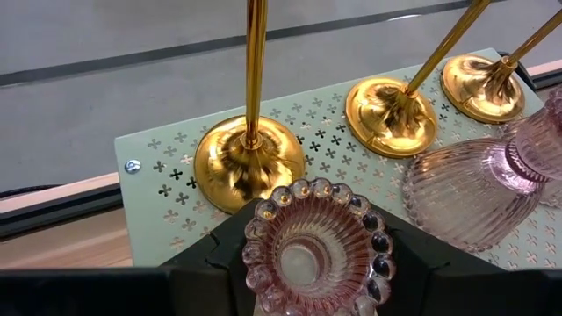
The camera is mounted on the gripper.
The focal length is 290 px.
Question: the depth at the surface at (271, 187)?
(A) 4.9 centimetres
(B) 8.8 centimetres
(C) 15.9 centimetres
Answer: (C) 15.9 centimetres

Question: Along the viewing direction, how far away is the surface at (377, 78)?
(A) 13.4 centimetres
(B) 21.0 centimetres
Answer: (B) 21.0 centimetres

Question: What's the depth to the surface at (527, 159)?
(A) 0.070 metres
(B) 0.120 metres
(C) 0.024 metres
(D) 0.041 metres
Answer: (B) 0.120 metres

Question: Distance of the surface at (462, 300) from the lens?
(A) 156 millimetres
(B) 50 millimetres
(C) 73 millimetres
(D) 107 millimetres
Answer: (B) 50 millimetres

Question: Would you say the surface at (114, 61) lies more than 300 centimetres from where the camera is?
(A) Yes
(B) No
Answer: (B) No

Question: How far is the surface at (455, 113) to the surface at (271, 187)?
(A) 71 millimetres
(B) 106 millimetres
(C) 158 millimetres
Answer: (C) 158 millimetres

